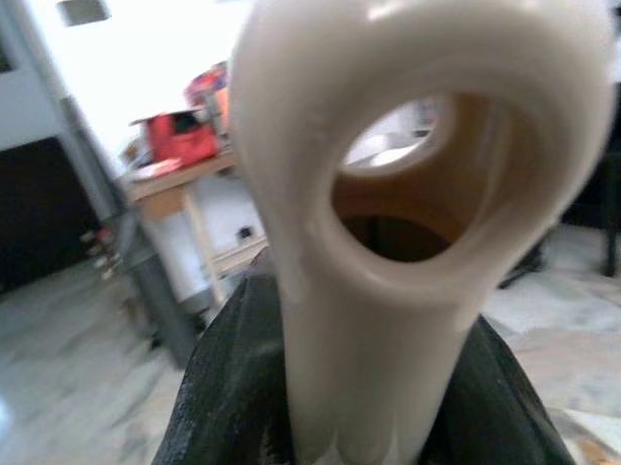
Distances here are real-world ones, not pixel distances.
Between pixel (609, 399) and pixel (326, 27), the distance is 117.1 cm.
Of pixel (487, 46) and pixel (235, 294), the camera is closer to pixel (487, 46).
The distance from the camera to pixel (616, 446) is 84.1 cm.
